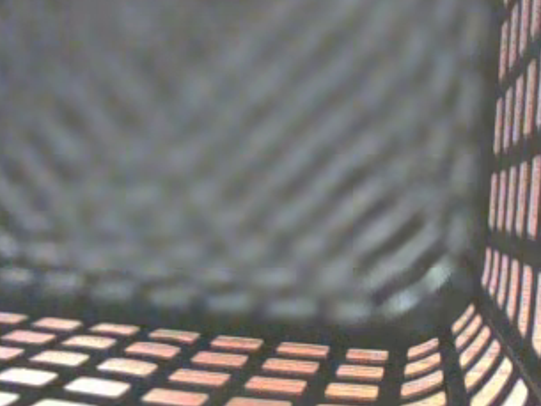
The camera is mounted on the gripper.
**Question:** What's the camera's distance to the spot at x=146, y=195 in mm?
**Answer:** 372 mm

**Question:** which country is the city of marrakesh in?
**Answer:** marrakesh is in morocco.

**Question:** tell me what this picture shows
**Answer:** a blurry close-up of a dark grey, ridged surface bordered by black plastic latticework, with pinkish-orange light showing through the gaps, like the inside of a basket.

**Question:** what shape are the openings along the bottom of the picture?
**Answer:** roughly rectangular

**Question:** Judge whether the empty basket near x=194, y=139 lies more than 260 mm away from the camera.
**Answer:** yes

**Question:** Where along the depth axis is the spot at x=275, y=284, counting from the camera in mm?
**Answer:** 347 mm

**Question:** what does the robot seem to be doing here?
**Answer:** maybe reaching into a basket, but it's unclear

**Question:** Camera distance of the spot at x=373, y=268 in mm?
**Answer:** 332 mm

